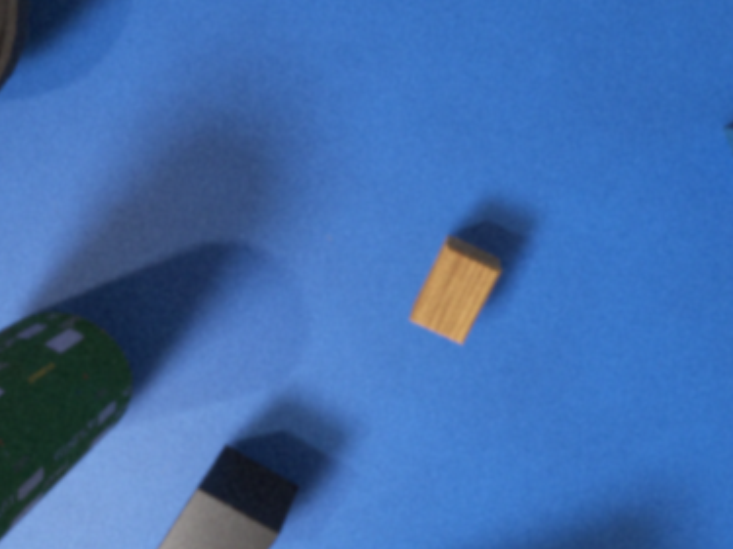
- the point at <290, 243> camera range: 36 centimeters.
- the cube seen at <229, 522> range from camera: 35 centimeters.
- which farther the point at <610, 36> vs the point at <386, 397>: The point at <386, 397>.
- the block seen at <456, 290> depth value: 33 centimeters.
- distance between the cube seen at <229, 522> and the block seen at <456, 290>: 14 centimeters.
